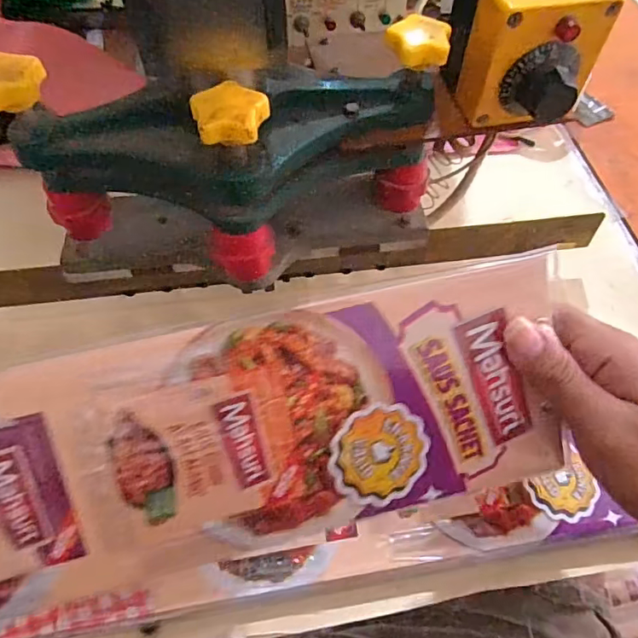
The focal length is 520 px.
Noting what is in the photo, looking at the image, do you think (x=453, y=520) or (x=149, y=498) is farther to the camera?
(x=453, y=520)

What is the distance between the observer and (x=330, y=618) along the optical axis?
13.95 inches

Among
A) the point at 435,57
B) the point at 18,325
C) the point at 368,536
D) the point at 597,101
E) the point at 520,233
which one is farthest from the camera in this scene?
the point at 597,101

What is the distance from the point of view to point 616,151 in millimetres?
590

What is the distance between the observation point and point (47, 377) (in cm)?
23.7

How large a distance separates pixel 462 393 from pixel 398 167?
0.529ft

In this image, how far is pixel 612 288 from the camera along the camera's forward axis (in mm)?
481

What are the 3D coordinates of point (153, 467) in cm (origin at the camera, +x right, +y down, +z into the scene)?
(-8.0, 7.2, 25.8)

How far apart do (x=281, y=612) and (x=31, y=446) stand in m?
0.20

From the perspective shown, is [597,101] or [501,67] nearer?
[501,67]

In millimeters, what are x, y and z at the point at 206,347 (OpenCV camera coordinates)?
(-53, 13, 248)

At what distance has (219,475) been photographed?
10.42 inches

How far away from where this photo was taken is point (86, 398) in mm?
243

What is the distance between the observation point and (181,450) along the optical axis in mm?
258

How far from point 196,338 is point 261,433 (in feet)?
0.19

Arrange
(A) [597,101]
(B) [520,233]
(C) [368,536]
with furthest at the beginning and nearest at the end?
(A) [597,101], (B) [520,233], (C) [368,536]

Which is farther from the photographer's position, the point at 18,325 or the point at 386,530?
the point at 18,325

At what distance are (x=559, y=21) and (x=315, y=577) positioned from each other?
36.6 centimetres

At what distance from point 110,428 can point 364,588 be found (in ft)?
0.69

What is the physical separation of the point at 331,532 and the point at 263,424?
14.3cm

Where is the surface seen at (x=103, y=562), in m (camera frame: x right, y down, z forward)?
(-0.106, 0.120, 0.267)

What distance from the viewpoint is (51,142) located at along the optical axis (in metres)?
0.30

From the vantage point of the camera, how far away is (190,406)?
253 millimetres
